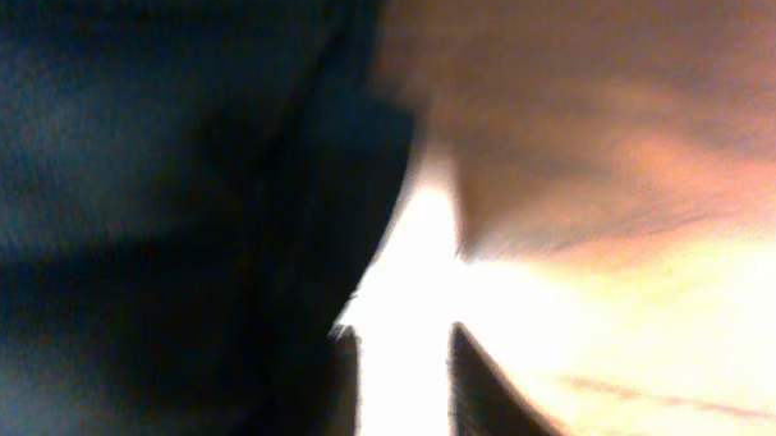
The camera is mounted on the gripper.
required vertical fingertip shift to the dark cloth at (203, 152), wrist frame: Up: 4.1 cm.
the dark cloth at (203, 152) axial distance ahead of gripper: 2.4 cm.
